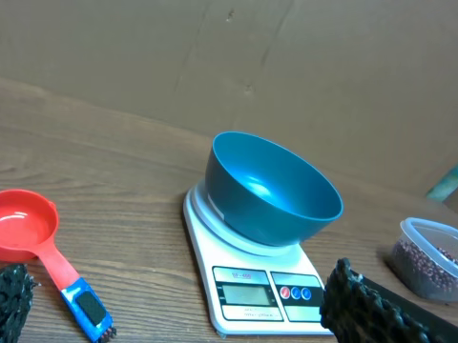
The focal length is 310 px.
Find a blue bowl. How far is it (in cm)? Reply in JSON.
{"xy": [253, 171], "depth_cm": 44.8}
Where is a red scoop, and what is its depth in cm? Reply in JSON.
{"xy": [17, 218], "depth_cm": 28.3}
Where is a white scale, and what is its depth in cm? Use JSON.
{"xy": [263, 286], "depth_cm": 32.2}
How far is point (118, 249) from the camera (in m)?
0.317
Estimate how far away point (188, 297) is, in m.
0.300
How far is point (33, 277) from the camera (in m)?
0.257
